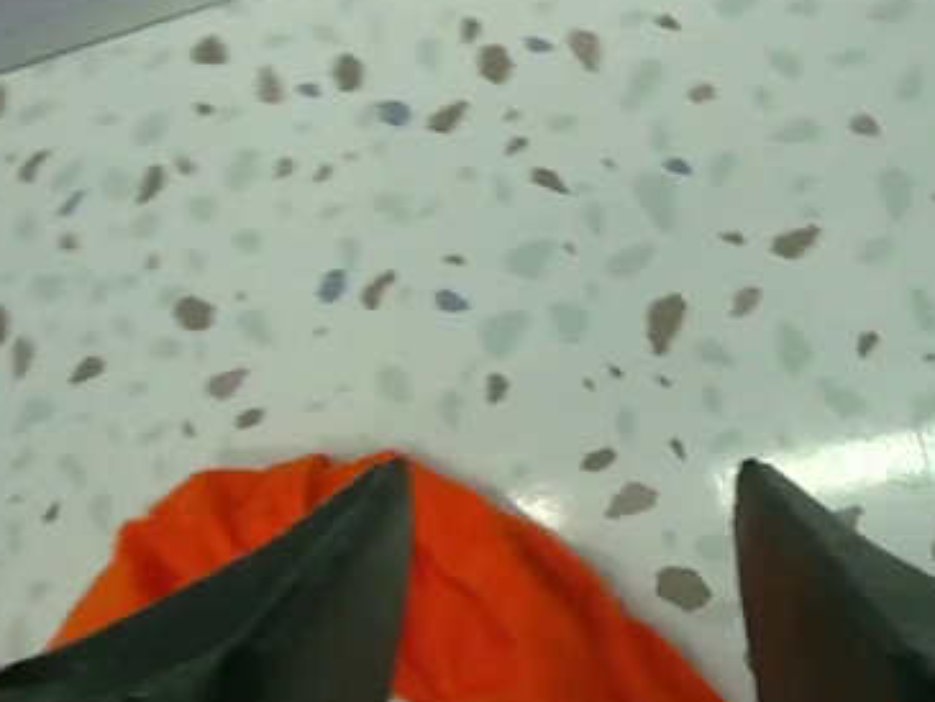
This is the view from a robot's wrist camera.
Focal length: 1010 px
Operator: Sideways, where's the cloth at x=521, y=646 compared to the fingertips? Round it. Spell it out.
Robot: Left two centimetres.
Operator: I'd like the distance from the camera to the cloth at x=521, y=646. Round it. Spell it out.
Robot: Thirty-six centimetres.
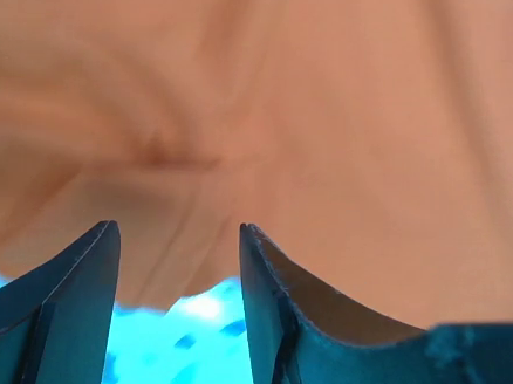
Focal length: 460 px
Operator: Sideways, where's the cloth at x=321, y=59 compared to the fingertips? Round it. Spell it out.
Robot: Right seven centimetres.
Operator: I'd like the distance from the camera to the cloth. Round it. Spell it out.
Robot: Twenty-five centimetres.
